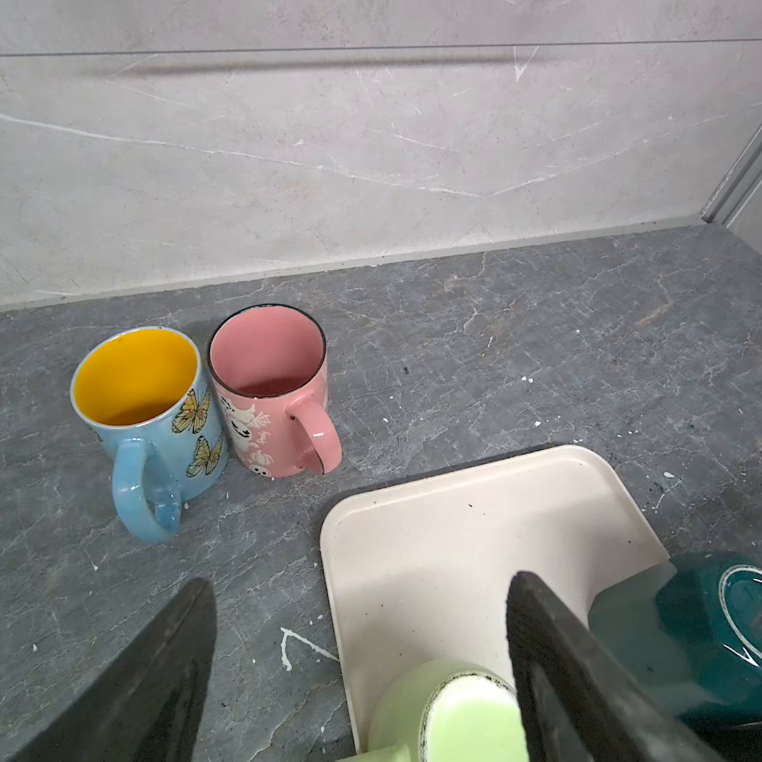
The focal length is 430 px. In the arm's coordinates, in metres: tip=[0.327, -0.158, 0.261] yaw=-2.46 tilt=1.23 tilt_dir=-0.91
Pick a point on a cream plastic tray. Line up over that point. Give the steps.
Cream plastic tray: at (428, 546)
Spot straight below the gripper: (338, 730)
Gap right in the picture ≈ 0.068 m
Gap up in the picture ≈ 0.108 m
Picture right, in the arm's axes = (cos(yaw), sin(yaw)) = (cos(-2.46), sin(-2.46)) = (-0.777, -0.630)
Picture up, in the arm's axes = (-sin(yaw), cos(yaw)) = (0.630, -0.777)
Move = gap right × picture right + gap up × picture up = 0.068 × (-0.777, -0.630) + 0.108 × (0.630, -0.777) = (0.015, -0.127) m
New position = tip + move = (0.327, -0.158) + (0.015, -0.127) = (0.342, -0.285) m
Length of the move = √(0.015² + (-0.127)²) = 0.128 m
Lined up before moving (within 0.02 m)? 0.128 ≥ 0.02, so no
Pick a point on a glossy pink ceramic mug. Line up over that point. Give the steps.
Glossy pink ceramic mug: at (267, 353)
Spot straight below the gripper: (338, 730)
Gap right in the picture ≈ -0.069 m
Gap up in the picture ≈ 0.228 m
Picture right, in the arm's axes = (cos(yaw), sin(yaw)) = (cos(-2.46), sin(-2.46)) = (-0.777, -0.630)
Picture up, in the arm's axes = (-sin(yaw), cos(yaw)) = (0.630, -0.777)
Move = gap right × picture right + gap up × picture up = -0.069 × (-0.777, -0.630) + 0.228 × (0.630, -0.777) = (0.197, -0.134) m
New position = tip + move = (0.327, -0.158) + (0.197, -0.134) = (0.524, -0.292) m
Length of the move = √(0.197² + (-0.134)²) = 0.238 m
Lined up before moving (within 0.02 m)? 0.238 ≥ 0.02, so no
